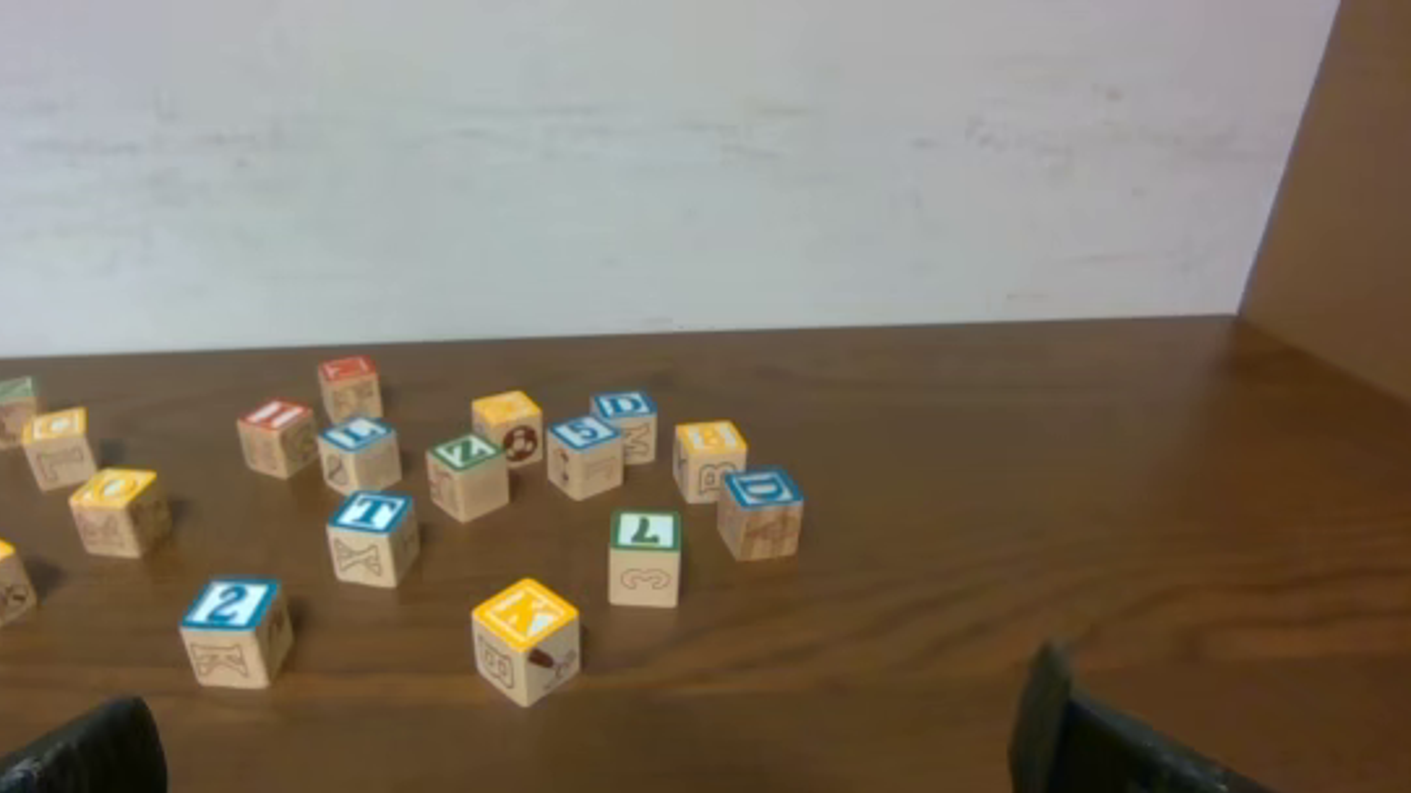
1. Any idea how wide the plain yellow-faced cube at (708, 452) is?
36 millimetres
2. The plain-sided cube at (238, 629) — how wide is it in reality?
40 millimetres
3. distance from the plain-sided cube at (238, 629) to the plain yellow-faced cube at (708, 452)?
228 millimetres
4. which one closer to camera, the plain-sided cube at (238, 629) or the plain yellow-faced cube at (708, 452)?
the plain-sided cube
